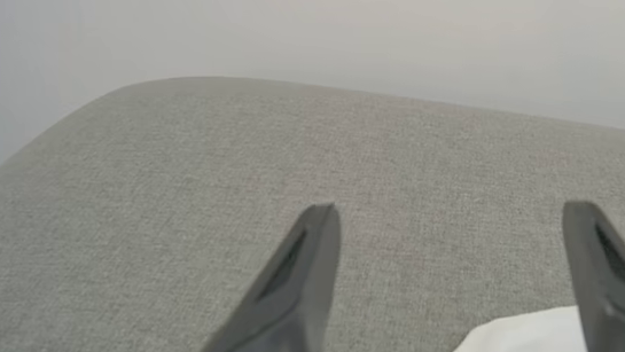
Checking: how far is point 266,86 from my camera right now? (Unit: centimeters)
42.4 centimeters

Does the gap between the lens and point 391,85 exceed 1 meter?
No

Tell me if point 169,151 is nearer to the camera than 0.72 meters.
Yes

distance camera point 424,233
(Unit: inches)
11.1 inches

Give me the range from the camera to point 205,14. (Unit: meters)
0.584 meters

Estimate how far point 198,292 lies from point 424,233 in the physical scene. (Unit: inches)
4.1 inches

